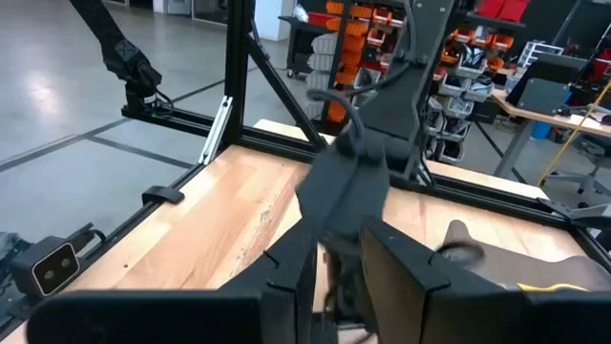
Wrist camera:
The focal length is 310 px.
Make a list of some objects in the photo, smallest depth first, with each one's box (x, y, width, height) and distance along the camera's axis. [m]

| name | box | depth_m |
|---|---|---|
| wooden desk | [67, 146, 517, 144] | 0.509 |
| black monitor | [506, 54, 81, 52] | 1.766 |
| orange storage bin | [491, 34, 24, 17] | 1.850 |
| gray storage bin | [454, 54, 33, 25] | 1.902 |
| orange storage bin | [487, 55, 17, 17] | 1.920 |
| gray storage bin | [463, 80, 32, 22] | 1.942 |
| gray storage bin | [438, 73, 32, 24] | 1.982 |
| gray storage bin | [443, 97, 31, 22] | 2.032 |
| gray storage bin | [440, 122, 31, 20] | 2.109 |
| wooden desk | [492, 90, 119, 88] | 2.211 |
| orange storage bin | [327, 18, 41, 18] | 2.255 |
| orange storage bin | [343, 35, 23, 18] | 2.365 |
| orange storage bin | [341, 52, 20, 13] | 2.444 |
| gray storage bin | [307, 54, 26, 18] | 2.637 |

